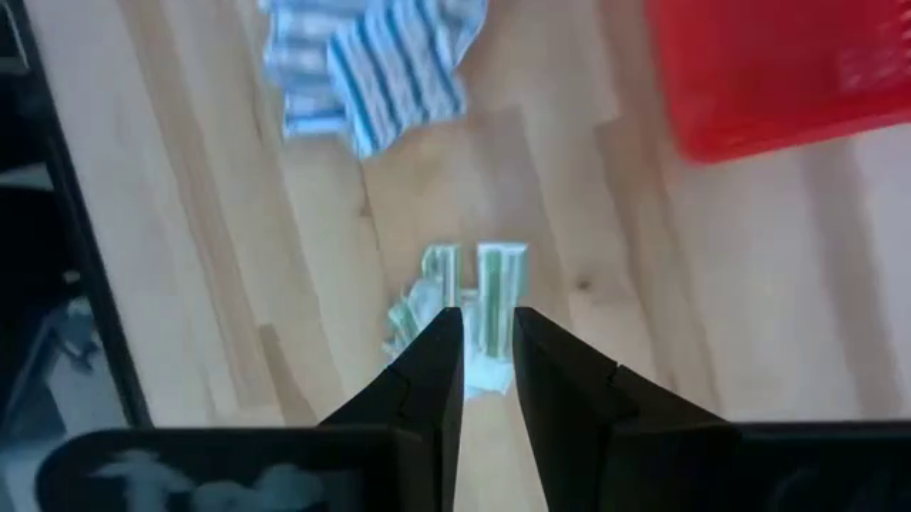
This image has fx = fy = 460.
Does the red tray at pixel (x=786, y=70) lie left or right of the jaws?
right
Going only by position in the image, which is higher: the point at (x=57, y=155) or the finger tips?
the point at (x=57, y=155)
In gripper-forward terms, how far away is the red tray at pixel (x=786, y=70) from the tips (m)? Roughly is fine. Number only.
0.11
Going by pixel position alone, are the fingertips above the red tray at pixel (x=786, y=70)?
no
